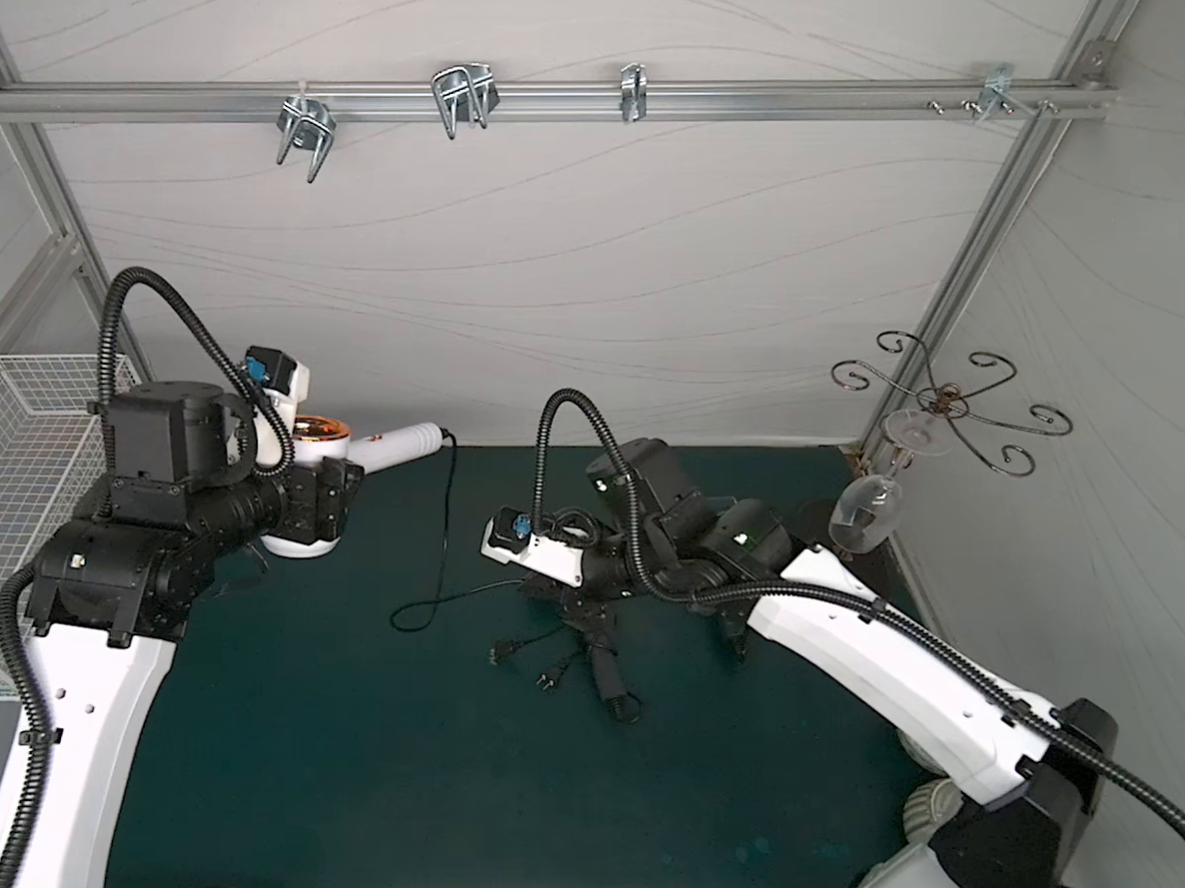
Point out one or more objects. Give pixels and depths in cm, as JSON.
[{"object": "grey dryer black cord", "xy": [549, 682], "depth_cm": 95.5}, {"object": "white dryer black cord", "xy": [392, 795], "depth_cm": 86.0}, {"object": "aluminium top rail", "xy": [1092, 100], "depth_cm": 80.4}, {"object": "black ornate jewelry stand", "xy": [937, 421], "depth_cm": 85.2}]
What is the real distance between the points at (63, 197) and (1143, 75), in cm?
122.8
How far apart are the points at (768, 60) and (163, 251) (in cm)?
78.9
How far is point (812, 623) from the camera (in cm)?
48.6
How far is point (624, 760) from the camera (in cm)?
91.3
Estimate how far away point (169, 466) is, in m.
0.45
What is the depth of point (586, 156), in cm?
90.0
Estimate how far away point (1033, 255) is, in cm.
91.4
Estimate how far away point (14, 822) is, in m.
0.38
